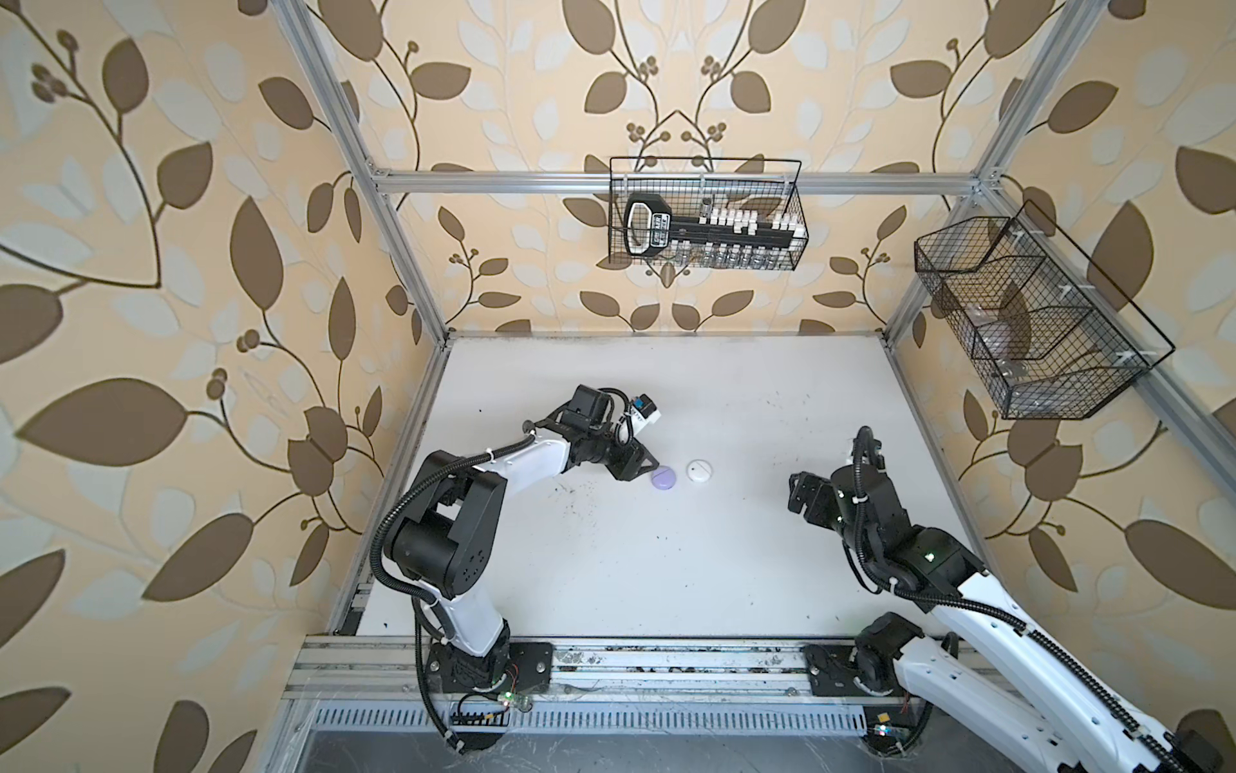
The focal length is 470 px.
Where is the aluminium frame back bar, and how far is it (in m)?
(381, 181), 0.932 m
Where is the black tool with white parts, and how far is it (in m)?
(651, 225), 0.847 m
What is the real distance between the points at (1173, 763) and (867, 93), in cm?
92.1
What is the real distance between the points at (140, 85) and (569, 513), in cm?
82.8
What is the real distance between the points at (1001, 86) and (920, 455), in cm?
69.0
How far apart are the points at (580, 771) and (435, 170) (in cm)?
105.8
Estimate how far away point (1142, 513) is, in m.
0.65
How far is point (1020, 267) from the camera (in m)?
0.80
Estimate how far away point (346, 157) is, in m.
0.89
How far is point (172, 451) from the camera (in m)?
0.55
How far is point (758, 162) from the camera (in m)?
0.92
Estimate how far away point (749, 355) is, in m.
1.23
